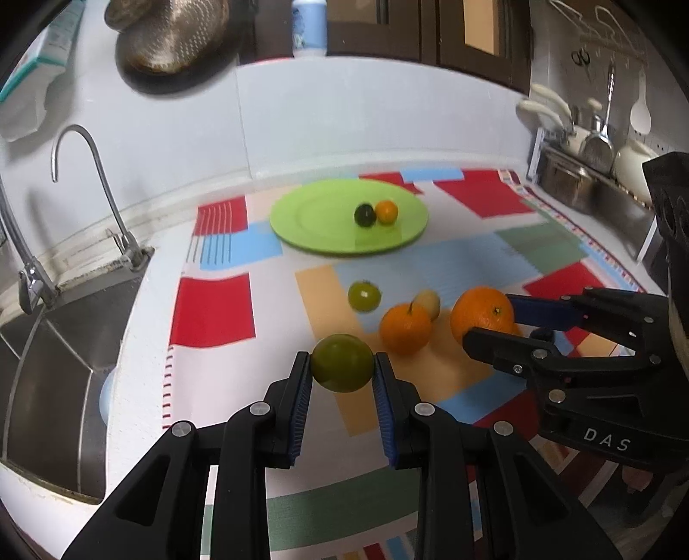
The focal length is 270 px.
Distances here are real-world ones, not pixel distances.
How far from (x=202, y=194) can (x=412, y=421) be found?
455mm

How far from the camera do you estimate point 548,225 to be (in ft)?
1.22

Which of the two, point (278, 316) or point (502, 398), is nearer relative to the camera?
point (502, 398)

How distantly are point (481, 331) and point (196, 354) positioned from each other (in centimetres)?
21.6

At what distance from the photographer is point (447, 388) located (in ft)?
0.59

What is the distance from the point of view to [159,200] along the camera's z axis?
36.9 cm

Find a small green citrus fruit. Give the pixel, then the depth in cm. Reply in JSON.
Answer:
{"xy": [342, 362], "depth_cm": 10.5}

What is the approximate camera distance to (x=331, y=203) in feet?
1.27

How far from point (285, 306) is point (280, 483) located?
15.7cm

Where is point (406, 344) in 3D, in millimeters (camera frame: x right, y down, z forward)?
(48, 39, 188)

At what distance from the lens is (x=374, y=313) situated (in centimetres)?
23.8

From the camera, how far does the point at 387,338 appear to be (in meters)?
0.19

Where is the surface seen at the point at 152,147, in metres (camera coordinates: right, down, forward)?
(-0.312, -0.238, 0.304)

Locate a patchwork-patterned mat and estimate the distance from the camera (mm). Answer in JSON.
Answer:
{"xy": [215, 310], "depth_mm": 240}

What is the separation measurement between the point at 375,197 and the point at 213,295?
0.915ft

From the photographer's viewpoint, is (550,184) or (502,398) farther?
(550,184)

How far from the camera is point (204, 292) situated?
0.835 feet

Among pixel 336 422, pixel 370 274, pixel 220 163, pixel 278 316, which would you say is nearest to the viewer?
pixel 336 422

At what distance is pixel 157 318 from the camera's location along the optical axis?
9.43 inches

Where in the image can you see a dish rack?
(594, 172)
